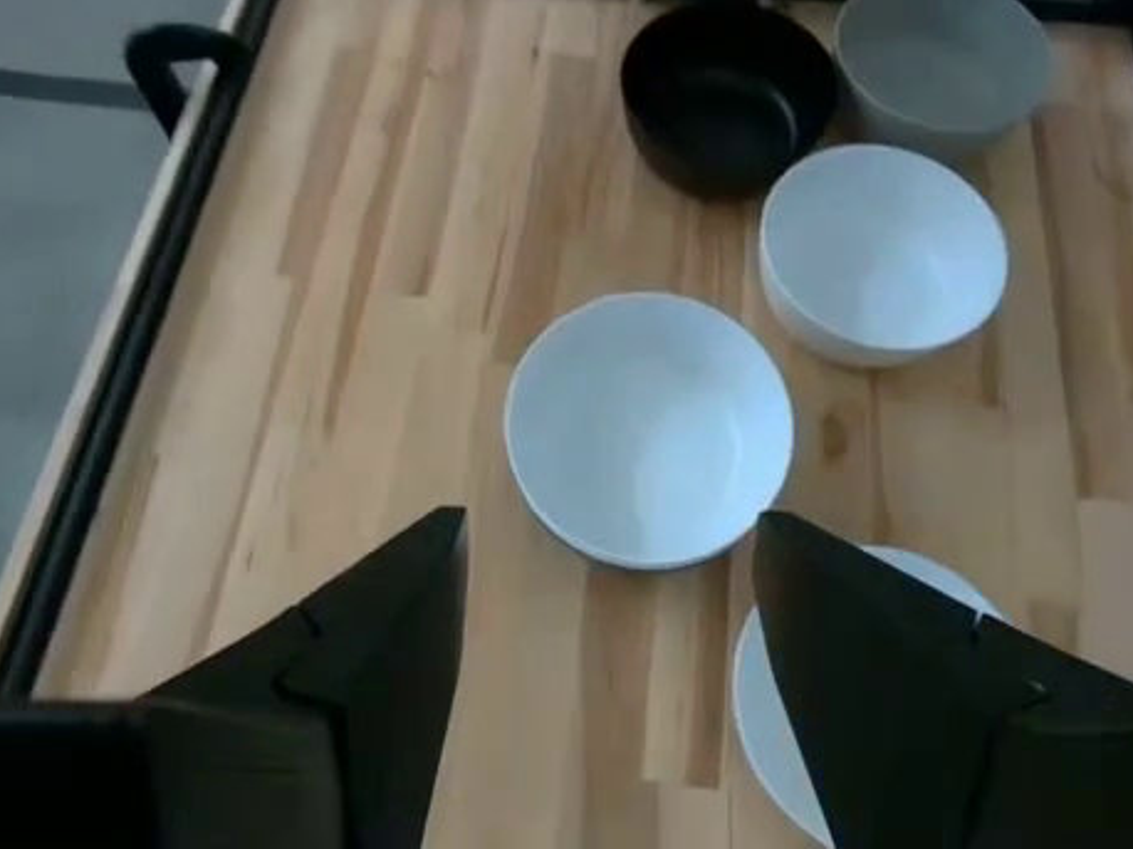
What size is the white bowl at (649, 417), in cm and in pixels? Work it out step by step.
Real size ≈ 17.0 cm
Edges: (505, 430), (792, 430)
Size in pixels = 792 − 505 = 287 px
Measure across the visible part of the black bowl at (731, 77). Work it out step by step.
Real size ≈ 15.5 cm
Edges: (624, 101), (834, 101)
Size in pixels = 834 − 624 = 210 px
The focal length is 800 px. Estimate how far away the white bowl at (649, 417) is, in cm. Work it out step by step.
Depth = focal length × real size / size in pixels = 800 × 17.0 / 287 = 47.4 cm
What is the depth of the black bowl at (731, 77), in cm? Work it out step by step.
Depth = focal length × real size / size in pixels = 800 × 15.5 / 210 = 59.0 cm
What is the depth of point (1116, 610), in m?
0.487
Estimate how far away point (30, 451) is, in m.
1.414
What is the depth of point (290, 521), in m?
0.508
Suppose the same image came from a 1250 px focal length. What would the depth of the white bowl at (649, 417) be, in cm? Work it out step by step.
Depth = focal length × real size / size in pixels = 1250 × 17.0 / 287 = 74.0 cm
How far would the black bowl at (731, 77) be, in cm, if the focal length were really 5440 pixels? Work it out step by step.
Depth = focal length × real size / size in pixels = 5440 × 15.5 / 210 = 401.5 cm
